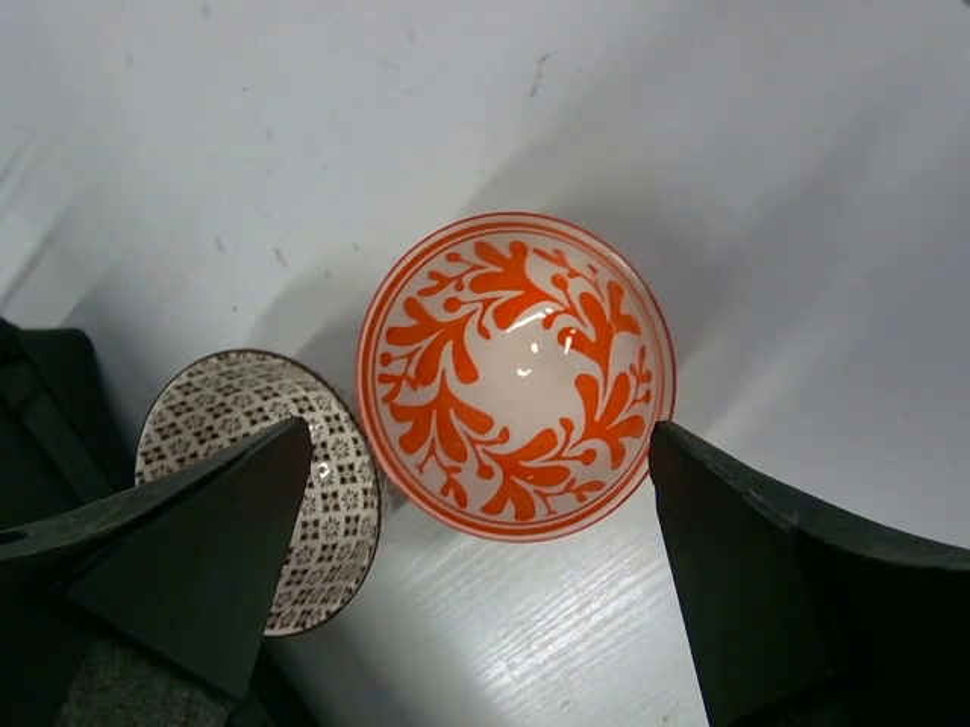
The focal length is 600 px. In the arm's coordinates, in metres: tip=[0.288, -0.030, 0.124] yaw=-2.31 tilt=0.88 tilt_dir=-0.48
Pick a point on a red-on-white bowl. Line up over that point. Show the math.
Red-on-white bowl: pixel (517, 386)
Spot straight below the gripper: (564, 393)
Offset right in the image: about -0.021 m
Offset up in the image: about 0.002 m
Image right, in the arm's axes = (cos(yaw), sin(yaw)) = (cos(-2.31), sin(-2.31)) = (-0.674, -0.739)
Image up, in the arm's axes = (-sin(yaw), cos(yaw)) = (0.739, -0.674)
Move = offset right * image right + offset up * image up = -0.021 * (-0.674, -0.739) + 0.002 * (0.739, -0.674) = (0.016, 0.014) m
Goal = tip + move = (0.288, -0.030) + (0.016, 0.014) = (0.304, -0.016) m
Length of the move = sqrt(0.016^2 + 0.014^2) = 0.021 m
Lined up before the move (within 0.02 m)? 0.021 >= 0.02, so no
